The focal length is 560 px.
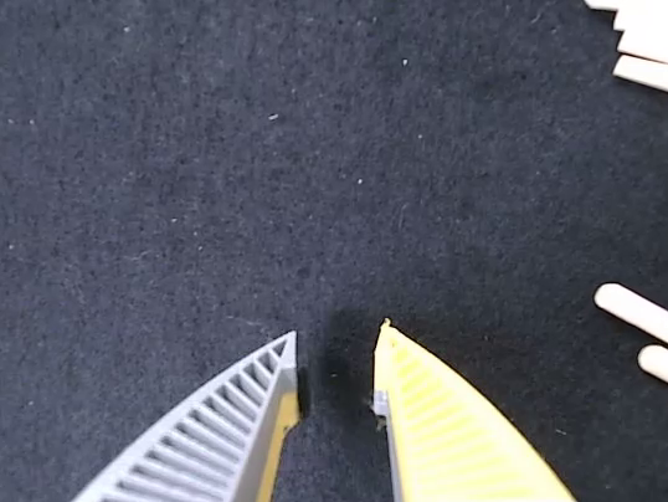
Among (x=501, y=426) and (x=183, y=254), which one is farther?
(x=183, y=254)

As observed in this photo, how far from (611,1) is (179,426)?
0.115 meters

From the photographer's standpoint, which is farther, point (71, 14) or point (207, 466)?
point (71, 14)

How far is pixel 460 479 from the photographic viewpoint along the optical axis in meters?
0.080

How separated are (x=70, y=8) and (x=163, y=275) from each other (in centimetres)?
6.7

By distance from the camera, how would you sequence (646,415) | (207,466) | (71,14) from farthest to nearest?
1. (71,14)
2. (646,415)
3. (207,466)

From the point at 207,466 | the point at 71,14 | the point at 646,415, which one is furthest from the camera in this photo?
the point at 71,14

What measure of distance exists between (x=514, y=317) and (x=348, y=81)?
2.43 inches

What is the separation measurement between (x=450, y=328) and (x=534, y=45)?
0.061 metres

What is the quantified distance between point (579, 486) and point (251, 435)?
0.232 ft

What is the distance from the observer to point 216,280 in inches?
5.04

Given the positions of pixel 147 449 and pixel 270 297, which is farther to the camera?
pixel 270 297

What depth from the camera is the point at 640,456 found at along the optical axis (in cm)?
11.4

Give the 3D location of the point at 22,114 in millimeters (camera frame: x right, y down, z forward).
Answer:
(-74, -32, 136)

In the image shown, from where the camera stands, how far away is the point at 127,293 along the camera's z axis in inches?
5.17

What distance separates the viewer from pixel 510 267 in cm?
11.8

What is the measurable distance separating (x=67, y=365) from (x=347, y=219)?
0.245 feet

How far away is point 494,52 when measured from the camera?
119 millimetres

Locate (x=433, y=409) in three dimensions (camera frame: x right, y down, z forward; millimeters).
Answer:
(17, 27, 95)

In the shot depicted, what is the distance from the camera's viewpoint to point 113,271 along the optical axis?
132 millimetres

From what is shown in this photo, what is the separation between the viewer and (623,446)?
11.4 centimetres

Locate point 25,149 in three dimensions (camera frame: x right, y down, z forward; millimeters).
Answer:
(-74, -24, 136)

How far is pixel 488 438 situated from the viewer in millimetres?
86
